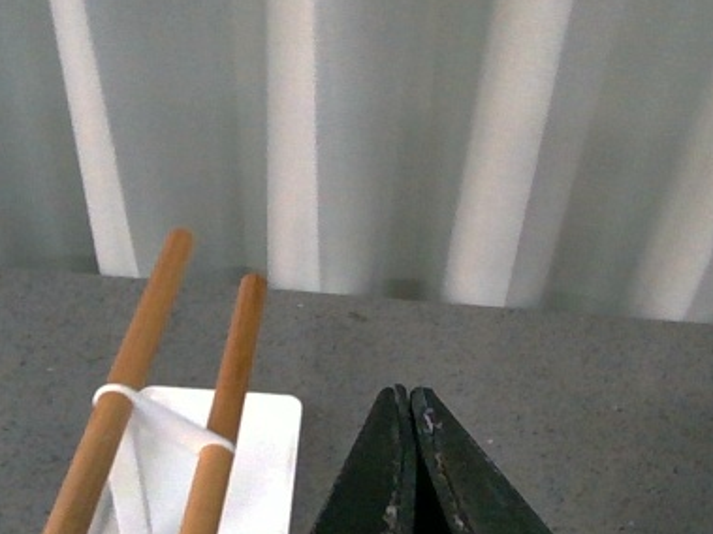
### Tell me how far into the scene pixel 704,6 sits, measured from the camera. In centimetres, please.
47.8 cm

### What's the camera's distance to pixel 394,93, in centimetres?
51.2 cm

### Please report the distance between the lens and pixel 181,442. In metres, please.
0.302 m

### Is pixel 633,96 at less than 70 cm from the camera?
yes

